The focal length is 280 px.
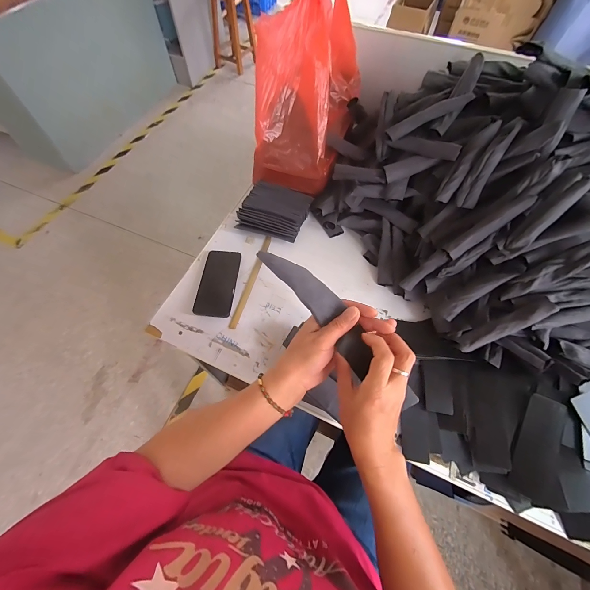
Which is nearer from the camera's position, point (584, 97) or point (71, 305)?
point (584, 97)

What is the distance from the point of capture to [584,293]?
472 millimetres

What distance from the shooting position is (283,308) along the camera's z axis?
61.6cm

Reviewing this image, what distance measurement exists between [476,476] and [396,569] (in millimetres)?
278

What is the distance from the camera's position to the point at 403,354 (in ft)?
1.059

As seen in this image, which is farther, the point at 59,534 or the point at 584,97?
the point at 584,97

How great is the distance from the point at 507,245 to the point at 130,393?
1.457m

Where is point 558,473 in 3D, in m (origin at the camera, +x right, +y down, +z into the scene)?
(0.405, 0.274, 0.456)

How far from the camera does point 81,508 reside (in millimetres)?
258

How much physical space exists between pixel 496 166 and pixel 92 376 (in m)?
1.597

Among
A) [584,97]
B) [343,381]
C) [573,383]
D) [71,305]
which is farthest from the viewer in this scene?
[71,305]

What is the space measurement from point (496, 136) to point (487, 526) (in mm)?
1346

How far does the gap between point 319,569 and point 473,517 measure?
3.845 feet

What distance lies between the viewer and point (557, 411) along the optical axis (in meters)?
0.482

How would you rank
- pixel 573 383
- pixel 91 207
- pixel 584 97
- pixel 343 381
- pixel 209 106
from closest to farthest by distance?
pixel 343 381 → pixel 584 97 → pixel 573 383 → pixel 91 207 → pixel 209 106

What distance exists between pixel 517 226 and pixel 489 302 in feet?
0.452

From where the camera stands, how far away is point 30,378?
1300mm

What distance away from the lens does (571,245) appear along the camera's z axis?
0.467 meters

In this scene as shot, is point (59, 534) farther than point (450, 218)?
No

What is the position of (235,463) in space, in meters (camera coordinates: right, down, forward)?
(-0.099, 0.275, 0.468)

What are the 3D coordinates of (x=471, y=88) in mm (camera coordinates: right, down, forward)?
(331, -390, 530)

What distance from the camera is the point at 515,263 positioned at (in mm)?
510

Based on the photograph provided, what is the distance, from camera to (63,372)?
4.201 ft
